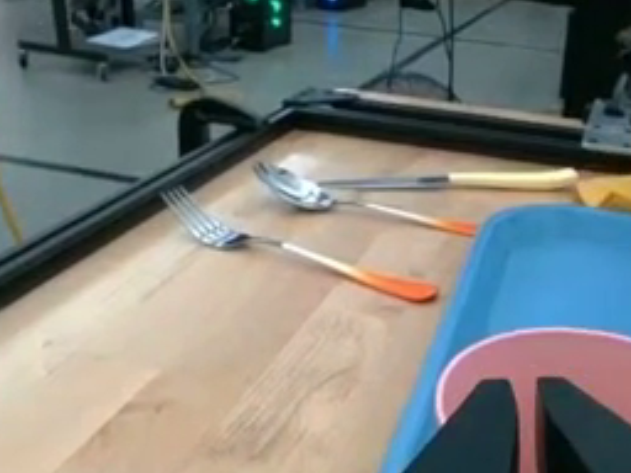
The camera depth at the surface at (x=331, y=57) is 3722 mm.
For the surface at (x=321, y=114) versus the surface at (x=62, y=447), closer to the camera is the surface at (x=62, y=447).
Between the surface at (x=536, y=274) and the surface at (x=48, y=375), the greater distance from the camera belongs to the surface at (x=536, y=274).
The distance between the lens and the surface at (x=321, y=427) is 370 mm.
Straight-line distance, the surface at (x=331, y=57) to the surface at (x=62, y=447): 3482 mm.
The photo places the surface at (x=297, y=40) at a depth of 4077 mm.
